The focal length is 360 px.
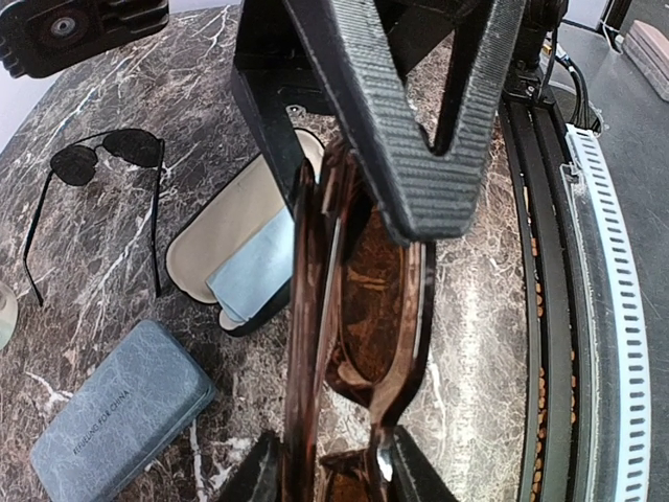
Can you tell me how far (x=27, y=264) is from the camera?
0.949 ft

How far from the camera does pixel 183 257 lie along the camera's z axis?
0.24 meters

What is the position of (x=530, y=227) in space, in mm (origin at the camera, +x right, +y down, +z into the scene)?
(179, -22, 280)

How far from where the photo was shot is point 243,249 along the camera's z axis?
10.18 inches

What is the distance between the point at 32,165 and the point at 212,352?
0.39 m

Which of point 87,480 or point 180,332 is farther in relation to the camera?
point 180,332

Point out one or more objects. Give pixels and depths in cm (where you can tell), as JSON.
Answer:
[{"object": "wire sunglasses", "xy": [132, 146]}, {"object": "brown sunglasses", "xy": [366, 303], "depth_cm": 7.7}, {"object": "black oval case", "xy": [225, 231], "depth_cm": 25.4}, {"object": "grey-blue hard case", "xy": [120, 413], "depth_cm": 19.1}]

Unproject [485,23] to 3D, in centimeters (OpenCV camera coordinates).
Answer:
(3.5, -5.0, 6.3)

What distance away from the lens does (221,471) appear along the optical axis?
0.20 meters

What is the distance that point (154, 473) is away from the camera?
20.2cm

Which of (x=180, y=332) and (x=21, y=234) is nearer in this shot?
(x=180, y=332)

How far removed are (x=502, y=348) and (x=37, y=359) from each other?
1.279ft

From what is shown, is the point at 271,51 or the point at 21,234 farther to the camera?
the point at 21,234

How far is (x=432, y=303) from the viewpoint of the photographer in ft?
0.22

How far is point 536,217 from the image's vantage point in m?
0.28

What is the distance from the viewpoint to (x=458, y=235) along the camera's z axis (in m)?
0.06

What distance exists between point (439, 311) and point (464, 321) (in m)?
0.02

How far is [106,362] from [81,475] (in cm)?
8.4
